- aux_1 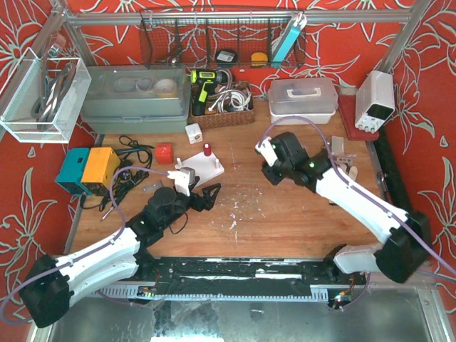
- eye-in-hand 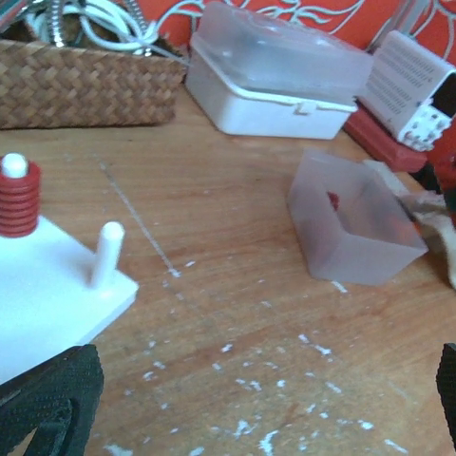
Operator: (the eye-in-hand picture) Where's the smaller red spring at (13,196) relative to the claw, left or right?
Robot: left
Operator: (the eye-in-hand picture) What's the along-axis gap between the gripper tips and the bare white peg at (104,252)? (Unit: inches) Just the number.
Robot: 5.1
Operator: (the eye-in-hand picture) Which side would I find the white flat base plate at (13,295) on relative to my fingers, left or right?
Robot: left
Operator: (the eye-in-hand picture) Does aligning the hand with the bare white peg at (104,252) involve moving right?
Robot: no
